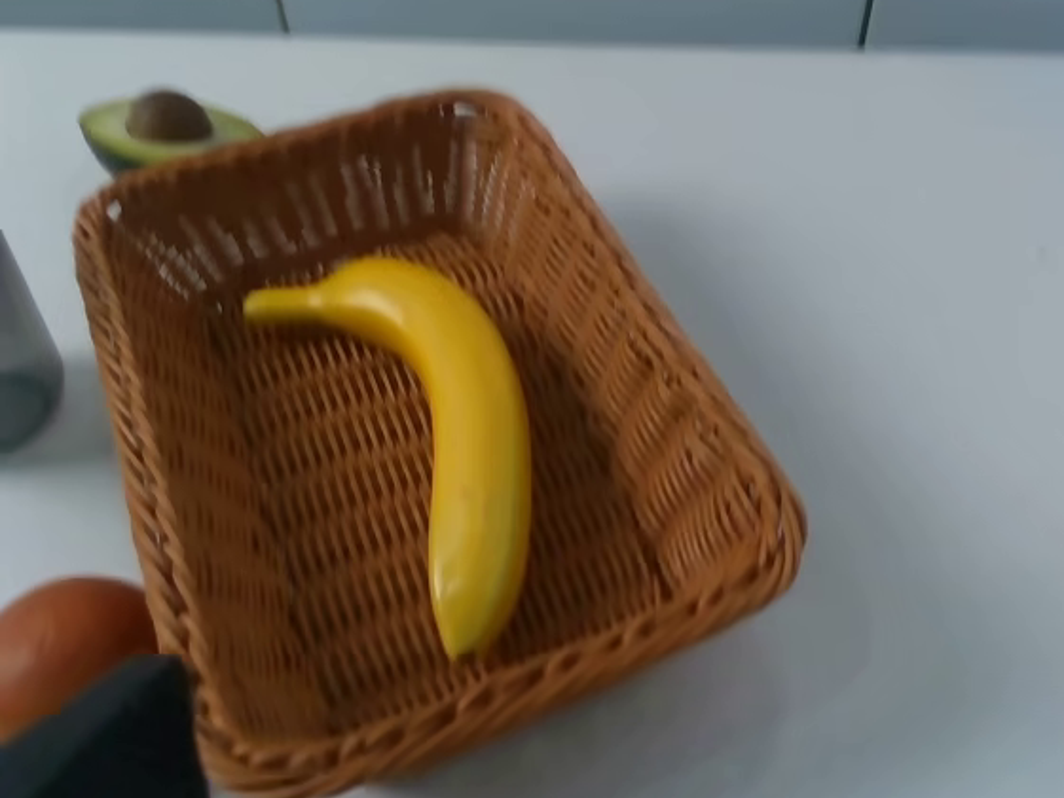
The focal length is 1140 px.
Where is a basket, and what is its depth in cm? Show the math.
Position in the image: (702, 440)
Edge pixels: (131, 524), (673, 323)
Size in the image = √((673 − 131)² + (524 − 323)²) = 578 px
Physical size ≈ 20.2 cm
Depth = focal length × physical size ÷ size in the image = 1140 × 20.2 ÷ 578 = 39.8 cm
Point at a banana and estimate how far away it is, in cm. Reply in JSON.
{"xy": [458, 435], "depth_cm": 41.6}
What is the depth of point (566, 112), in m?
0.648
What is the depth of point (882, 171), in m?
0.614
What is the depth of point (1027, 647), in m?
0.422
